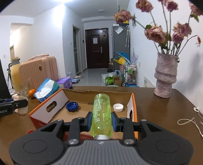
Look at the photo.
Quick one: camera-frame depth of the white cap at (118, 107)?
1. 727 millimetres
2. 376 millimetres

2

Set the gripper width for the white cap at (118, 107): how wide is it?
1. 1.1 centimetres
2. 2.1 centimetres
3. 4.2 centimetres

3

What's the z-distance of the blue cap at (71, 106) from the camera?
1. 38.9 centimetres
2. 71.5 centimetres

1

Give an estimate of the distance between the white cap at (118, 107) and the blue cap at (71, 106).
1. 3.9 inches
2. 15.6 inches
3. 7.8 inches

3

